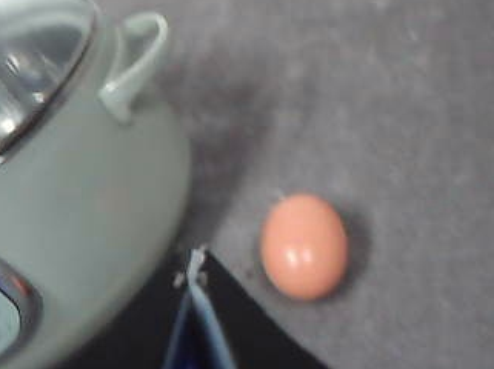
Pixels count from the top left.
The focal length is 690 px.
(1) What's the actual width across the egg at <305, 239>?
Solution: 4.3 centimetres.
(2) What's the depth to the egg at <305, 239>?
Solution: 33.8 centimetres.
